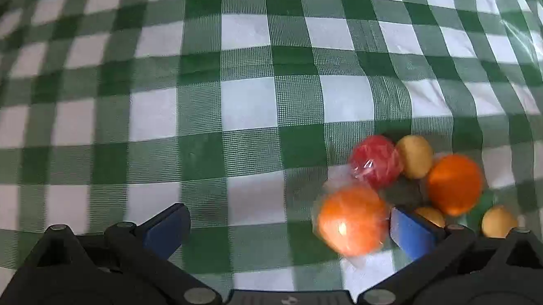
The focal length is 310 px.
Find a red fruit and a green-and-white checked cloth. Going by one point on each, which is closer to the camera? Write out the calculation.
Red fruit: pixel (374, 160), depth ≈ 16.3 cm
Green-and-white checked cloth: pixel (198, 32), depth ≈ 19.6 cm
Comparison: 16.3 < 19.6
Closer: red fruit
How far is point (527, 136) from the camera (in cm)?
20.1
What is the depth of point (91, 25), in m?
0.191
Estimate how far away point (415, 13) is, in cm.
23.4
